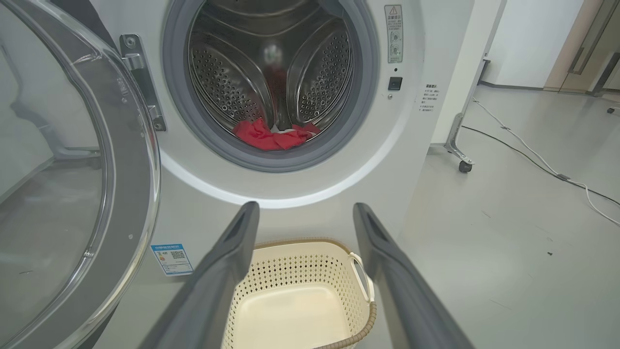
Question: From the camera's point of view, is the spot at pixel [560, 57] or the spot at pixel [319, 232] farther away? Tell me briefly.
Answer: I think the spot at pixel [560, 57].

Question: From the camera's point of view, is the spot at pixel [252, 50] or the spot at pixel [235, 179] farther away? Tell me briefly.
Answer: I think the spot at pixel [252, 50].

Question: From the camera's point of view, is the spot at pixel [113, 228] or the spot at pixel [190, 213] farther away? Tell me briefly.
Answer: I think the spot at pixel [190, 213].

